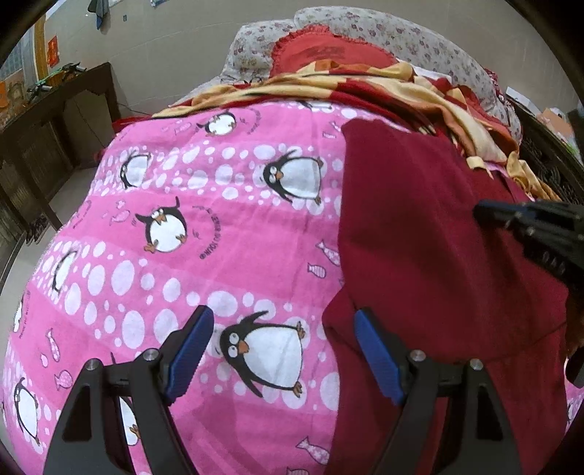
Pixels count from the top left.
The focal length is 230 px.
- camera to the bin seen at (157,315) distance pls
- I can't spot any bin.
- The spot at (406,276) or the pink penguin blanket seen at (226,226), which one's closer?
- the spot at (406,276)
